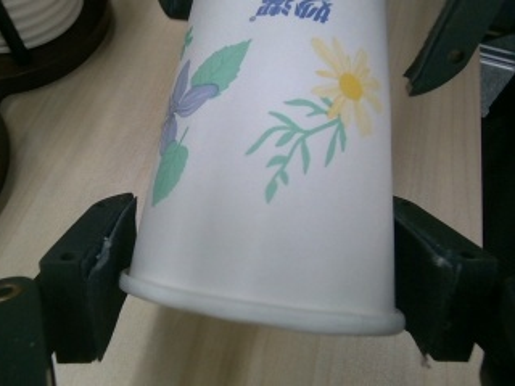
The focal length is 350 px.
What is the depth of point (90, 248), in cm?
6.6
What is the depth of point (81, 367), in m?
0.12
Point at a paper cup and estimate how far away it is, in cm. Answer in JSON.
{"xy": [264, 246], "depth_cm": 5.3}
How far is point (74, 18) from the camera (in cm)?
17.3
